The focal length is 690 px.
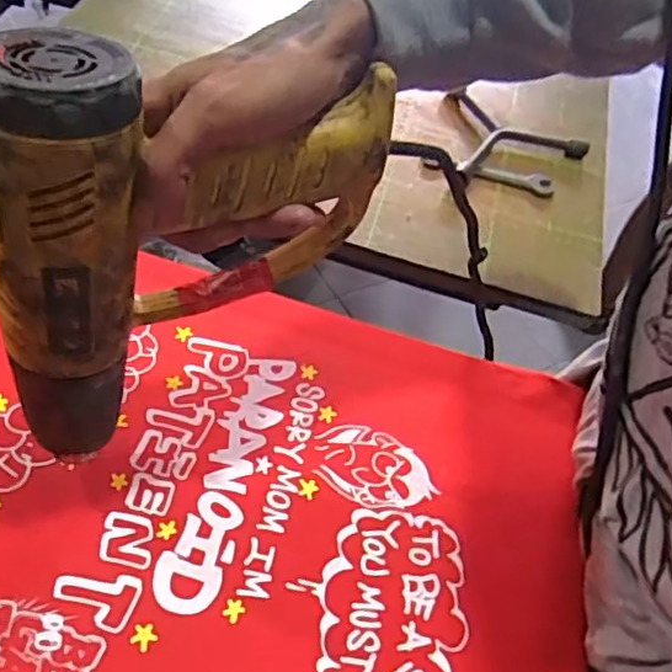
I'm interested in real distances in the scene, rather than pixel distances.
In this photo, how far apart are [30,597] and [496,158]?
22.78 inches

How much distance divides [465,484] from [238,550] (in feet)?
0.55

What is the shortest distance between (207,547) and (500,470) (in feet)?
0.69

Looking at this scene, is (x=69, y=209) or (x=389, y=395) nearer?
(x=69, y=209)

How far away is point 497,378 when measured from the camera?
554 mm

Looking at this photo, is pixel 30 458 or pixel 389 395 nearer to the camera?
pixel 30 458

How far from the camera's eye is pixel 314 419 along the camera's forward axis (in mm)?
506

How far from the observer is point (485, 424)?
52.6cm

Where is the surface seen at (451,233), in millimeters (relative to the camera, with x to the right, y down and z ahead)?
(91, -85, 638)

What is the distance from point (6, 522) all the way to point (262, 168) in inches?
10.73

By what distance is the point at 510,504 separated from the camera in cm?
48.9

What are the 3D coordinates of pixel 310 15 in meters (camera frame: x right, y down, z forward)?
(-0.015, -0.138, 0.316)

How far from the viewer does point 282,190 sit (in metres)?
0.33

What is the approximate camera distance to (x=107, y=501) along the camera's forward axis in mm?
428

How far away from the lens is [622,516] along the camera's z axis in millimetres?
402

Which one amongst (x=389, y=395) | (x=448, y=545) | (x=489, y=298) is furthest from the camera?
(x=489, y=298)

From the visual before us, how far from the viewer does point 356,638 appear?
41.3 cm

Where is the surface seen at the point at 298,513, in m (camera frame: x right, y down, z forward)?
(-0.029, 0.121, 0.456)

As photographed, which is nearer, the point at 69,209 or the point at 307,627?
the point at 69,209

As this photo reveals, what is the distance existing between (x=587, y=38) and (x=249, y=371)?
28.8cm

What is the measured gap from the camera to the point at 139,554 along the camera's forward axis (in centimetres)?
41.2

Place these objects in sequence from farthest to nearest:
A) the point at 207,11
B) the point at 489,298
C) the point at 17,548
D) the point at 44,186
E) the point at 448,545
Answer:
the point at 207,11, the point at 489,298, the point at 448,545, the point at 17,548, the point at 44,186

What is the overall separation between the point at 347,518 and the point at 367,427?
0.244ft
